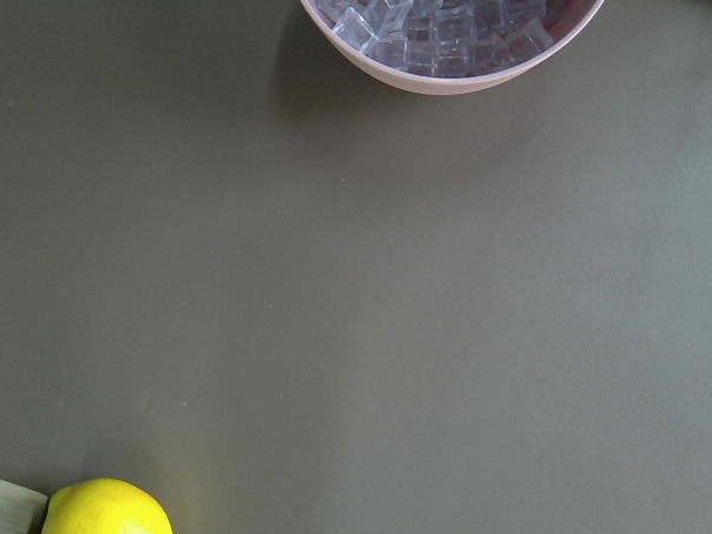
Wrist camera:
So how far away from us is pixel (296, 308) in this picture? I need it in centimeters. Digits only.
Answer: 39.9
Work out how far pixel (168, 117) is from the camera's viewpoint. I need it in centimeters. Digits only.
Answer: 40.9
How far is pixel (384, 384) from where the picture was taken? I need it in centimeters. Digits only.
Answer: 39.3
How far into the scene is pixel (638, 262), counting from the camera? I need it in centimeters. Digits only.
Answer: 38.8
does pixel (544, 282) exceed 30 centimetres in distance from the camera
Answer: Yep
